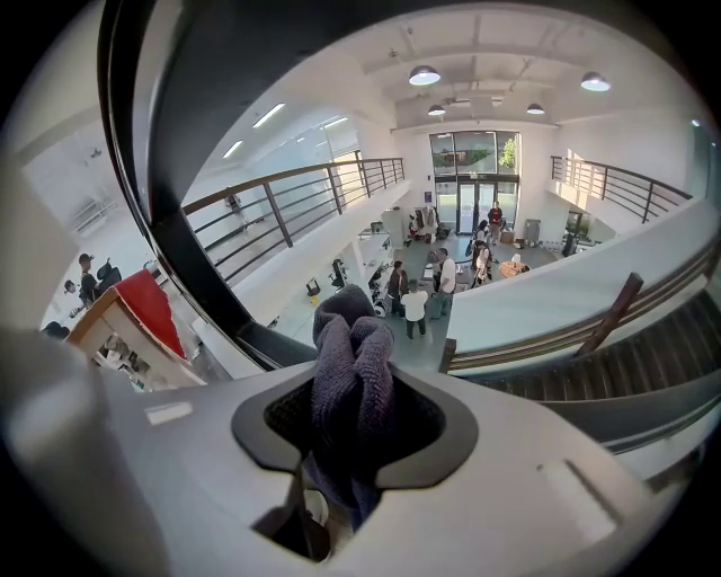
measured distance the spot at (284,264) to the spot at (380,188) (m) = 3.85
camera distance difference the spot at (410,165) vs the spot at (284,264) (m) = 3.93
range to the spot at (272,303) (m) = 1.58
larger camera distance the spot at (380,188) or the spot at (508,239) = spot at (508,239)
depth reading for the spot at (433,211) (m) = 6.28
